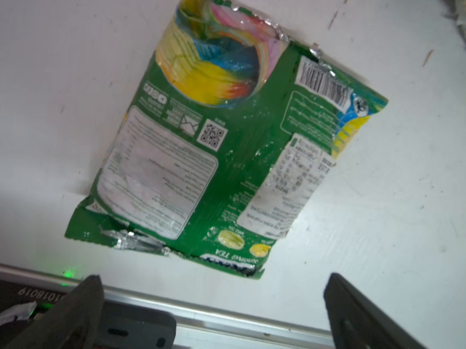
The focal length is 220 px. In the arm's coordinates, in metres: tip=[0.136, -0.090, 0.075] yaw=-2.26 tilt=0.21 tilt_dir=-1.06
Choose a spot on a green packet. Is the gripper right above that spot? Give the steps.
Green packet: at (216, 139)
Spot straight below the gripper: (202, 232)
Error right in the image ≈ 0.007 m
Error up in the image ≈ 0.054 m
Image right, in the arm's axes = (cos(yaw), sin(yaw)) = (cos(-2.26), sin(-2.26)) = (-0.636, -0.772)
Image up, in the arm's axes = (-sin(yaw), cos(yaw)) = (0.772, -0.636)
Move = error right × image right + error up × image up = 0.007 × (-0.636, -0.772) + 0.054 × (0.772, -0.636) = (0.037, -0.040) m
New position = tip + move = (0.136, -0.090) + (0.037, -0.040) = (0.173, -0.130) m
Distance to move = √(0.037² + (-0.040)²) = 0.054 m
Lined up (within 0.02 m)? 0.054 ≥ 0.02, so no
